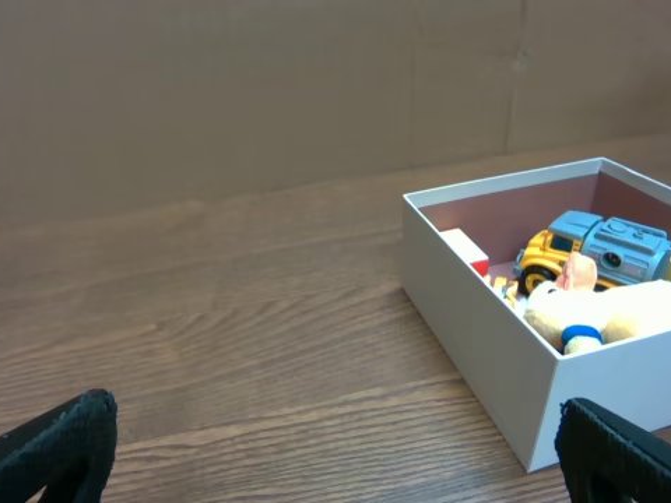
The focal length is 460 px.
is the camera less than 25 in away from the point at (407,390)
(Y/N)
Y

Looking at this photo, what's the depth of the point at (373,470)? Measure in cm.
Maybe 26.3 cm.

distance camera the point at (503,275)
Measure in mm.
It's roughly 408 mm from the lens.

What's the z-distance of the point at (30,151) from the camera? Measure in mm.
Approximately 533 mm.

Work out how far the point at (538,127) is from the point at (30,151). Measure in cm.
Estimated: 66.2 cm.

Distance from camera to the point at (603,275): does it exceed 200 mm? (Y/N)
Y

